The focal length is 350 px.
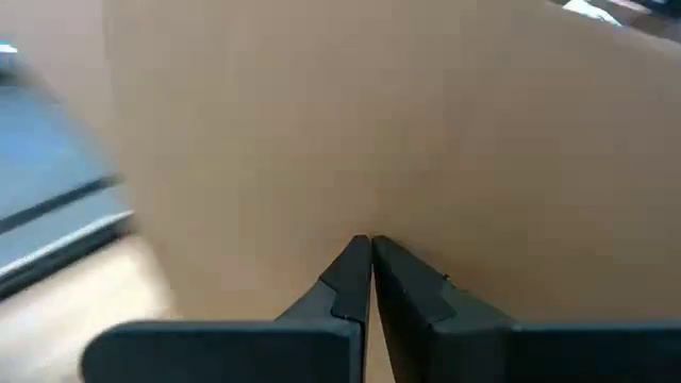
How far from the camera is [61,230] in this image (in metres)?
0.429

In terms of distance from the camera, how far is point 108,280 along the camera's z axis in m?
0.398

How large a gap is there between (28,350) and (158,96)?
0.368 meters

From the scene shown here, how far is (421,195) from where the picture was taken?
10.8 cm

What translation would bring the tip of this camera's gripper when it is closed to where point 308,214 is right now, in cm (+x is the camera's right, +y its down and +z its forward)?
(-2.3, -1.2, 1.7)

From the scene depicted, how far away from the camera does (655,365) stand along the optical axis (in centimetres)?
3.5

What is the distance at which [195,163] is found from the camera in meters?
0.142

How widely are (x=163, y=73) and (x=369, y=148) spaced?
0.293 ft

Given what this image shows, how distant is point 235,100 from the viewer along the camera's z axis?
126 mm

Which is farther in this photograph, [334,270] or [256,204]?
[256,204]

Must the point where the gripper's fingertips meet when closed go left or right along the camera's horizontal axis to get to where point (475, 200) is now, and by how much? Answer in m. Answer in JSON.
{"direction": "right", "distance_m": 0.030}

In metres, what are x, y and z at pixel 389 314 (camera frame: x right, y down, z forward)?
(0.011, 0.029, 0.084)

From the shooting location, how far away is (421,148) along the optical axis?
10.6 cm

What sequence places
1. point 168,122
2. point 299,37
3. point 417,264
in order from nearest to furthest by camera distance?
1. point 417,264
2. point 299,37
3. point 168,122

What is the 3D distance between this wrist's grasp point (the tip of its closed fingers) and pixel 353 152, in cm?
3.4

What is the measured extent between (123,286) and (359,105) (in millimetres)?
409

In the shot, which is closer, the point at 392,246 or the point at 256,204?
the point at 392,246

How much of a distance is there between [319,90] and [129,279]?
402 millimetres

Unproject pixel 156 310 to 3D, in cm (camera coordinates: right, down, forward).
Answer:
(-20.9, 12.9, 38.3)

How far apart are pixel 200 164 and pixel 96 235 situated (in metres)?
0.393

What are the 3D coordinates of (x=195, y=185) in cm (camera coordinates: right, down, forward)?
(-6.2, -0.4, 14.4)

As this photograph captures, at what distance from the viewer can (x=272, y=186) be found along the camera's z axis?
0.129 metres

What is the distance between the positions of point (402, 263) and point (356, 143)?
4.5 cm

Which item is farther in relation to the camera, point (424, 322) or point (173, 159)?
point (173, 159)

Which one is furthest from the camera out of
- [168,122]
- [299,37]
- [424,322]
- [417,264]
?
[168,122]

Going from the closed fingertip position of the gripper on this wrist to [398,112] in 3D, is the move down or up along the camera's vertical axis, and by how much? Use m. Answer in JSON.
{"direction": "up", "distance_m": 0.044}

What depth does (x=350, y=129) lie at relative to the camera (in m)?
0.112
